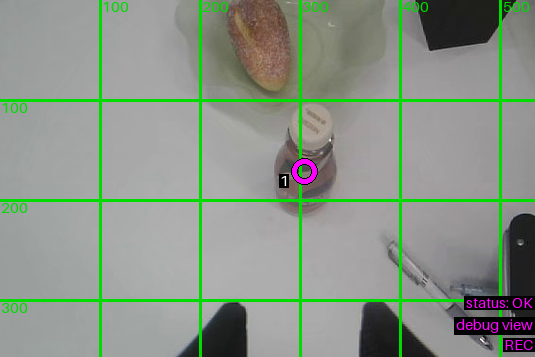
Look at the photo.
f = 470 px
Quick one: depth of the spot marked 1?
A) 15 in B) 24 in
A)

